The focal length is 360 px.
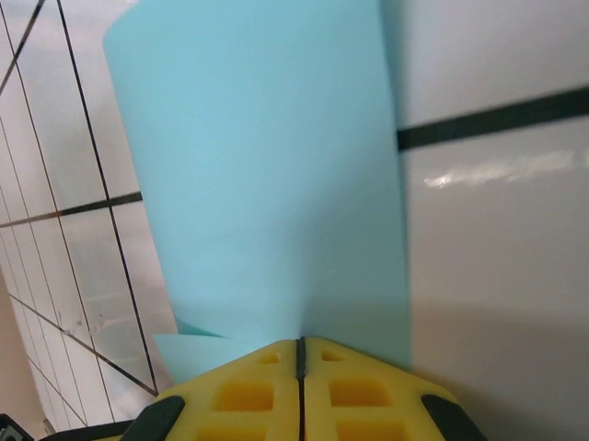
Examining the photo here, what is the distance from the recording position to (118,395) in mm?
239

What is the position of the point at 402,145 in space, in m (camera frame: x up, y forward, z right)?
(0.014, 0.065, 0.019)

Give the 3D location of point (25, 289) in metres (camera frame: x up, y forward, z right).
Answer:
(-0.076, 0.417, -0.312)

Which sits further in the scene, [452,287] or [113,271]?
[113,271]

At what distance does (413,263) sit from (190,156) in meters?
0.08

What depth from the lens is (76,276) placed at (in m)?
0.24

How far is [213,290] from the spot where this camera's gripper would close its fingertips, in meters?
0.04

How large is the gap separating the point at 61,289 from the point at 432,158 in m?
0.31

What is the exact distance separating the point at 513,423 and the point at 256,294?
2.61 inches

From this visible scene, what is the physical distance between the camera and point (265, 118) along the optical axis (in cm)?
8.7

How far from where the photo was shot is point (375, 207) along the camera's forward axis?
72 mm

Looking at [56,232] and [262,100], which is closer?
[262,100]

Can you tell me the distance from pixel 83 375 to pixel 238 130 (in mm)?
303

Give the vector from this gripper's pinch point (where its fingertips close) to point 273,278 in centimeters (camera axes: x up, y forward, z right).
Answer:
(2.0, 0.5, -0.8)

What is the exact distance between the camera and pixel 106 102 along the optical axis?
5.83 inches

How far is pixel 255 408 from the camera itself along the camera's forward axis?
0.07 metres

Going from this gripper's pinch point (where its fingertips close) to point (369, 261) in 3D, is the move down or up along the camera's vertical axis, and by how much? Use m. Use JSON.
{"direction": "up", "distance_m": 0.027}

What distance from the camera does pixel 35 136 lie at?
0.779 feet

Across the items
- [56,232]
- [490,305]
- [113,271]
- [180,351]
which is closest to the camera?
[490,305]

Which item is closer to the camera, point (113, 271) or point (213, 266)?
point (213, 266)

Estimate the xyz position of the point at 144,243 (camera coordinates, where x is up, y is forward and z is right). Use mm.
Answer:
(-8, 153, -63)

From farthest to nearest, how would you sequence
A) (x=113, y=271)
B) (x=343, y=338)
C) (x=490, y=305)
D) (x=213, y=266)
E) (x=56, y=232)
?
1. (x=56, y=232)
2. (x=113, y=271)
3. (x=213, y=266)
4. (x=343, y=338)
5. (x=490, y=305)

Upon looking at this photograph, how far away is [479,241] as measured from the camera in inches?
2.35

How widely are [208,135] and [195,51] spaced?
23 mm

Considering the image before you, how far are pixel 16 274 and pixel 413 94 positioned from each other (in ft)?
1.75

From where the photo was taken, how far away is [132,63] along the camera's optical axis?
0.12m

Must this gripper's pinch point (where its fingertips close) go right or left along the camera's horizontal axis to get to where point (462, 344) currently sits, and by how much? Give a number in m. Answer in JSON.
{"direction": "right", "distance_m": 0.029}
